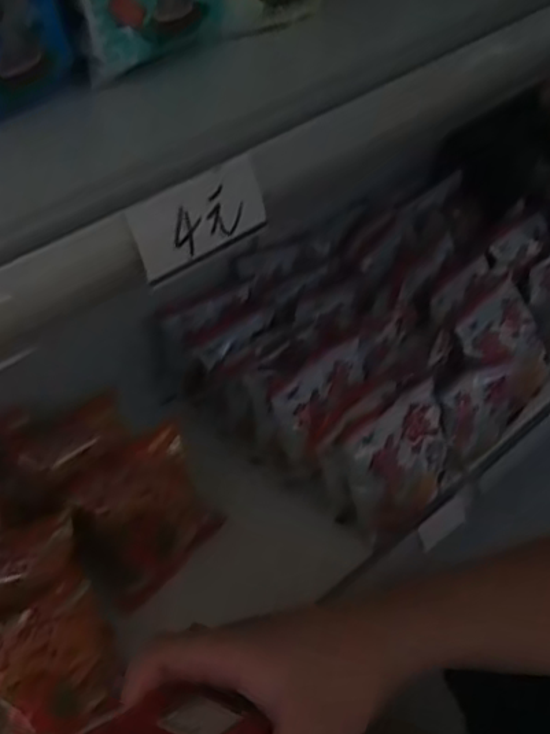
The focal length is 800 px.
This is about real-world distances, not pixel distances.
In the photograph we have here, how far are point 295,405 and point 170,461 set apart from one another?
0.155m

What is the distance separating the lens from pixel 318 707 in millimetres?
377

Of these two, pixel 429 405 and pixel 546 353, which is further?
pixel 546 353

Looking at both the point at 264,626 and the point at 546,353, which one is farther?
the point at 546,353

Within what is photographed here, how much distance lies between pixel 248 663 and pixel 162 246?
0.203 m

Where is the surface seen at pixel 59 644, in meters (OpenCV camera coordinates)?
(-0.176, 0.228, 0.627)

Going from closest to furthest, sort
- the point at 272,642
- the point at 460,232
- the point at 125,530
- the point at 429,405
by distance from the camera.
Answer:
the point at 272,642 → the point at 125,530 → the point at 429,405 → the point at 460,232

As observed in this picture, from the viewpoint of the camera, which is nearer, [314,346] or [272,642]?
[272,642]

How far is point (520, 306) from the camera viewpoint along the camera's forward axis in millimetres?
1057

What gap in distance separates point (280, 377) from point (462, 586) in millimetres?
433

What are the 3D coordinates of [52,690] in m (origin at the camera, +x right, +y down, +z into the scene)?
(-0.183, 0.269, 0.632)

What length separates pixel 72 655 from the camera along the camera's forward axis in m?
0.631

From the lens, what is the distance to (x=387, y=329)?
0.960 meters

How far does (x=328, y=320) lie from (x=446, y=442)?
0.664 ft

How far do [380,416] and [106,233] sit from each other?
510 millimetres

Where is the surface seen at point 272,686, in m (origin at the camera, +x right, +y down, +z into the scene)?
(-0.001, 0.154, 0.379)

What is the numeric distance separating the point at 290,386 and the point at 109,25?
1.594 feet

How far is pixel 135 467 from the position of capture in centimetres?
75.4

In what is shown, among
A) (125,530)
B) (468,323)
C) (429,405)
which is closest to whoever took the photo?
(125,530)

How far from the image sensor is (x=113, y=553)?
2.453ft

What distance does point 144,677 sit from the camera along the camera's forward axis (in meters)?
0.384

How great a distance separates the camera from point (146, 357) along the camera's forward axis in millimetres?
996

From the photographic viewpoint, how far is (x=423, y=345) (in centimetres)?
92.8
